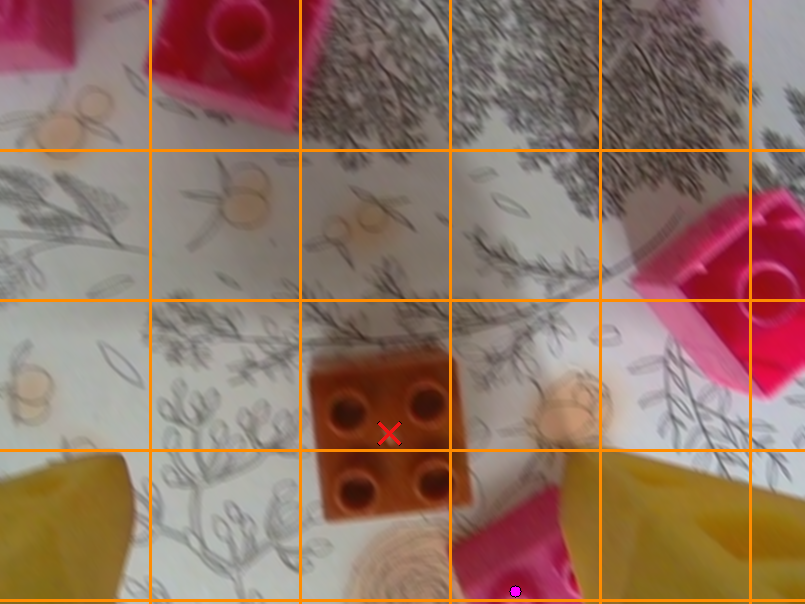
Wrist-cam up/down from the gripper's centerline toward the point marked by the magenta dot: down
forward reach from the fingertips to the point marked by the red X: 33 mm
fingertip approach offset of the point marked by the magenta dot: 18 mm
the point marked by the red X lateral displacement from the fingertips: right: 9 mm
